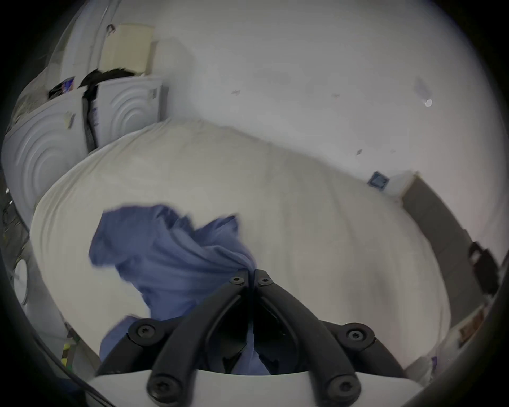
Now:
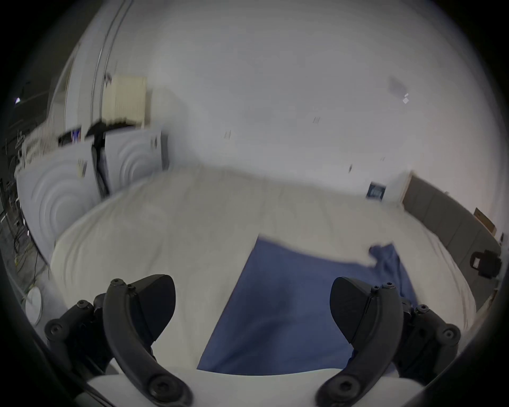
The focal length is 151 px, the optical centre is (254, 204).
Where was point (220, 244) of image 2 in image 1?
[218, 210]
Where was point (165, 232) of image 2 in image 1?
[155, 191]
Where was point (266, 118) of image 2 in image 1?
[281, 82]
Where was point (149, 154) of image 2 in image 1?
[145, 105]
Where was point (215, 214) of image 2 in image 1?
[214, 174]
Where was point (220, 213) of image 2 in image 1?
[220, 173]
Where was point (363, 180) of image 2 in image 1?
[368, 167]
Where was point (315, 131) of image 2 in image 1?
[331, 105]
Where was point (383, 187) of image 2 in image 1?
[387, 179]
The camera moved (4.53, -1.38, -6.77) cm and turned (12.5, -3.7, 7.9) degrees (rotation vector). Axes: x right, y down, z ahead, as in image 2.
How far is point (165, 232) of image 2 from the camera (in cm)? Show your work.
Same point in image 1: (155, 191)
Lens distortion: too large to triangulate
Estimated depth ≈ 43.7 cm
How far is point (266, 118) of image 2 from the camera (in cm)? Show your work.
Same point in image 1: (281, 82)
Lens distortion: too large to triangulate
Estimated depth ≈ 97.6 cm
